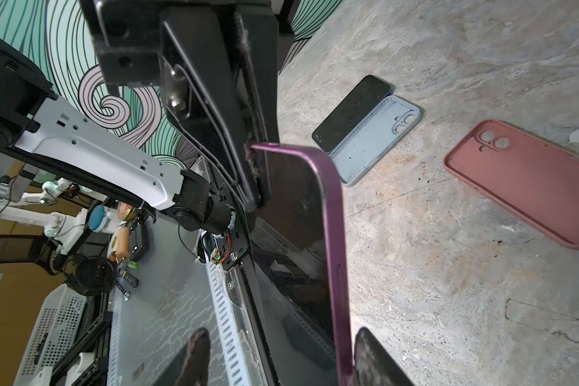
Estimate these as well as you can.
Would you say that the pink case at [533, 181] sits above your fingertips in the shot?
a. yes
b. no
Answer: a
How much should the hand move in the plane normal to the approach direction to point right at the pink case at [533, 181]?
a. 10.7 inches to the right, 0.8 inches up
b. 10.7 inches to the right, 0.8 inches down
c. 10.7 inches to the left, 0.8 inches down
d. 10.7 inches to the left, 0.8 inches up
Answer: b
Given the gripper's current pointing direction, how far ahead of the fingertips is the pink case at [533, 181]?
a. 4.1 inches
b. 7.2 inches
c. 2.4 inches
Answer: b
